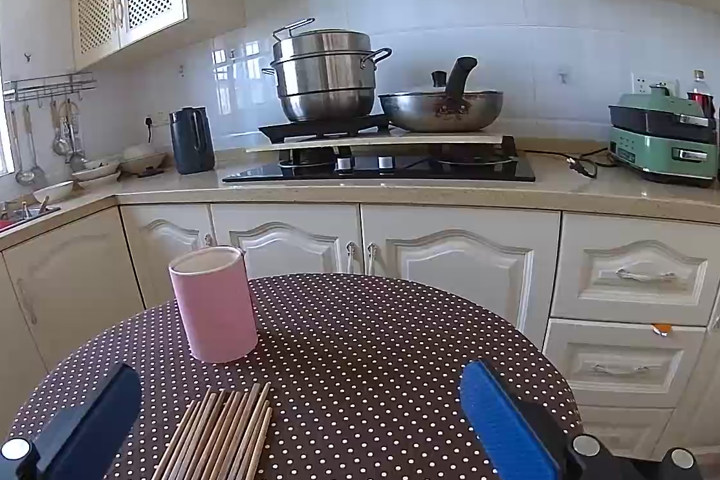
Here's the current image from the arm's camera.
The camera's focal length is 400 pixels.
Question: Which edge of the photo, left or right, is the pink cup at (210, 280) nearer to?
Answer: left

Question: Sweeping your eyes across from the right edge, would the pink cup at (210, 280) be seen before or after the midpoint?
Answer: after

